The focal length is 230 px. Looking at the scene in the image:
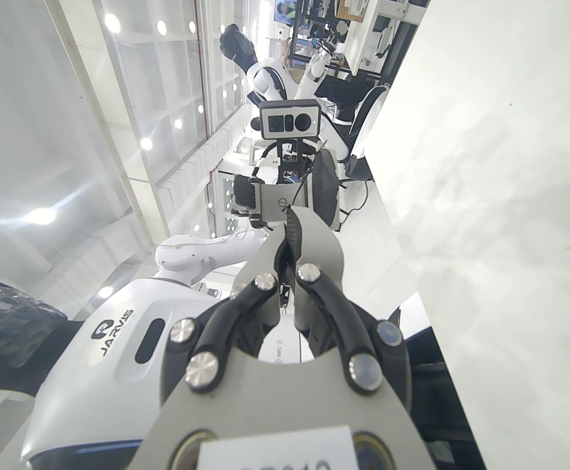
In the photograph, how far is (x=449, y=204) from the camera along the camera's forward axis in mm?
235

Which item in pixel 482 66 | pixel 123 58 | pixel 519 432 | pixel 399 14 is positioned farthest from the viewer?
pixel 123 58

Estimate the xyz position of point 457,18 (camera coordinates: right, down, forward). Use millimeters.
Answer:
(244, -305, 273)

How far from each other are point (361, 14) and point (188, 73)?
4411 mm

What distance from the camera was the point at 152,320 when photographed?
381 millimetres

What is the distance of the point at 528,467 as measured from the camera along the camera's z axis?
131 millimetres

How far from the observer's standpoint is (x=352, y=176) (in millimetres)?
1823

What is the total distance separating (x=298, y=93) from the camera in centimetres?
145.9

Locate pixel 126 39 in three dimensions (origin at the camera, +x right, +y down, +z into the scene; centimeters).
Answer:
(-232.1, -287.3, 300.5)

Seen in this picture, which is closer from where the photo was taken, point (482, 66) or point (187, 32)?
point (482, 66)

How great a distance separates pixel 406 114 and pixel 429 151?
127 mm

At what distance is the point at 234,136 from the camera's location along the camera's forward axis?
5.67 metres

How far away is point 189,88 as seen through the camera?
4.32m

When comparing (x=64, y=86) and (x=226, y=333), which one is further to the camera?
(x=64, y=86)

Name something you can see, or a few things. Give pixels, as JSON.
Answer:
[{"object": "strap", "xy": [300, 184]}]

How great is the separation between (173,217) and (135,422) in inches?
197.46

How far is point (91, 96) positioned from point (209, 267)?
3.79m

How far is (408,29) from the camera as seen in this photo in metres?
1.71
